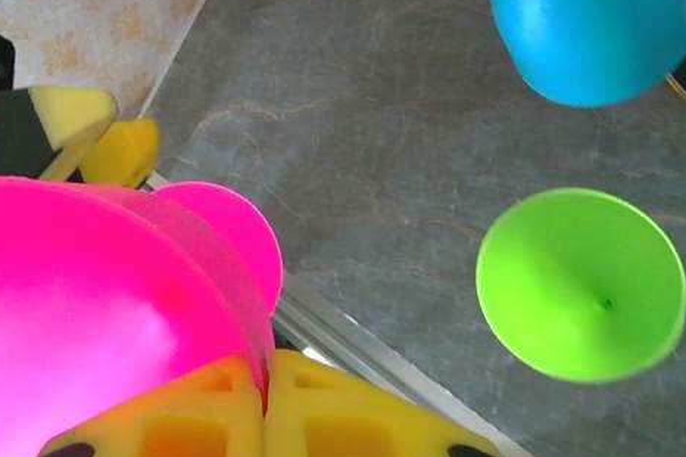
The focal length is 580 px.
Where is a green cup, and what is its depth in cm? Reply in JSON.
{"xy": [582, 291], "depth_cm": 33.1}
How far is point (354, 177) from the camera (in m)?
0.522
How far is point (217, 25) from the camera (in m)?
0.689
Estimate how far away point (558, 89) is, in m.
0.282
